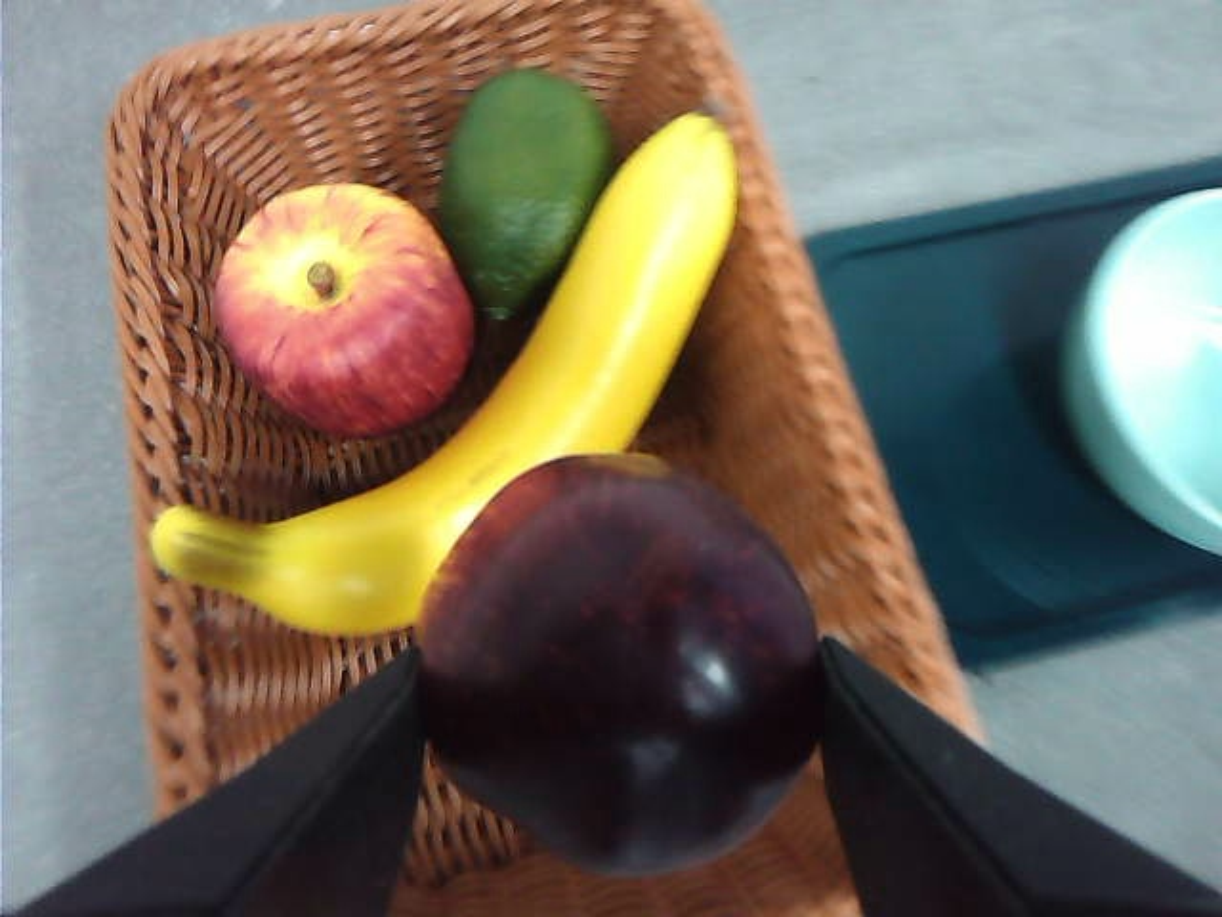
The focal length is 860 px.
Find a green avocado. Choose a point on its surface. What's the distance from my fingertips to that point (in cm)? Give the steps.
Where the fingertips would meet: pixel (632, 667), depth ≈ 12.3 cm
Green avocado: pixel (522, 182), depth ≈ 25.9 cm
Forward = object depth − fingertip depth = 25.9 − 12.3 = 13.6 cm
Right of the fingertips ≈ -3.2 cm
Down from the fingertips ≈ -11.2 cm
Straight-line distance = √(forward² + right² + down²) = √(13.6² + (-3.2)² + (-11.2)²) = 17.9 cm
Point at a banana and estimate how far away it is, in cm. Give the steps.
Position in the image: (506, 421)
Opposite edges: (246, 599), (732, 225)
Size in pixels = √((732 − 246)² + (599 − 225)²) = 613 px
Actual size ≈ 17.2 cm
Depth = focal length × actual size / size in pixels = 860 × 17.2 / 613 = 24.1 cm
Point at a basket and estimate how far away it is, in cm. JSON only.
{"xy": [764, 411], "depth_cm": 26.7}
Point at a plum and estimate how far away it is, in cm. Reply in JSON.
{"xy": [621, 660], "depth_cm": 9.9}
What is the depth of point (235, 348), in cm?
23.8
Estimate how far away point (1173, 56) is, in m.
0.37
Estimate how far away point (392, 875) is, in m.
0.10
